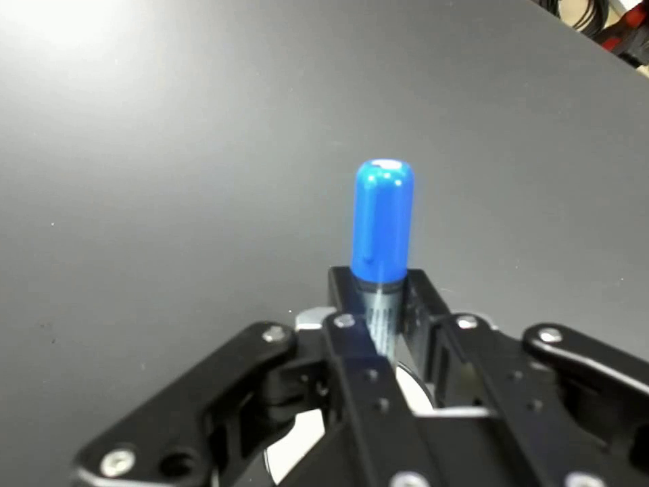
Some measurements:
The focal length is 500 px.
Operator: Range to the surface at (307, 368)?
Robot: 120 millimeters
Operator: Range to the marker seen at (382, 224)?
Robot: 156 millimeters
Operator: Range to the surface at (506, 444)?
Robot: 87 millimeters
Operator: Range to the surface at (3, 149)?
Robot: 349 millimeters
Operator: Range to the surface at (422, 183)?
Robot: 375 millimeters
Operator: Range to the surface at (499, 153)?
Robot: 384 millimeters
